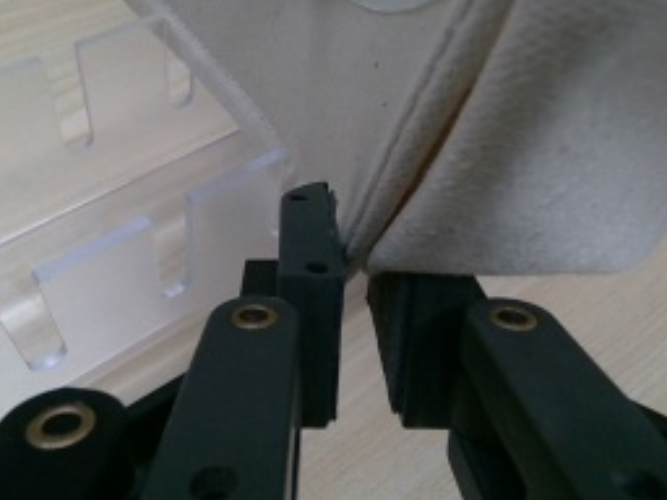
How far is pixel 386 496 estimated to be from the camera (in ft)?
0.572

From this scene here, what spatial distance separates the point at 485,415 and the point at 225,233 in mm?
98

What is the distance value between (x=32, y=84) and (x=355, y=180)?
0.369ft

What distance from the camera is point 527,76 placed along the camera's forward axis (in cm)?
6.6

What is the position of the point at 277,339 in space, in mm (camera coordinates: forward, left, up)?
(73, 7, -12)

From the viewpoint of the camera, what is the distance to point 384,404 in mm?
188

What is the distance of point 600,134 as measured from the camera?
2.92 inches

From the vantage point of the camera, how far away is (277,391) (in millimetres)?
64

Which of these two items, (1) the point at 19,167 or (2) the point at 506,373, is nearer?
(2) the point at 506,373

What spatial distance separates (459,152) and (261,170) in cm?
7.2

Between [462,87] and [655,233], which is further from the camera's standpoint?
[655,233]

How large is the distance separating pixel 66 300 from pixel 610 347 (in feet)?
0.598

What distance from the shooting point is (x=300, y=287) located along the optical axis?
86 mm

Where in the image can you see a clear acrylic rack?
[6, 261]

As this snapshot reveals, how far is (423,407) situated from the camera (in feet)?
0.298

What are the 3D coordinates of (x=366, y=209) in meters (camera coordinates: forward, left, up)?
(0.094, -0.005, 0.007)

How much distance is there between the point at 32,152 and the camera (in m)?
0.175

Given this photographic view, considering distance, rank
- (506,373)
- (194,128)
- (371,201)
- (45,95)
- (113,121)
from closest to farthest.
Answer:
(506,373) → (371,201) → (45,95) → (113,121) → (194,128)
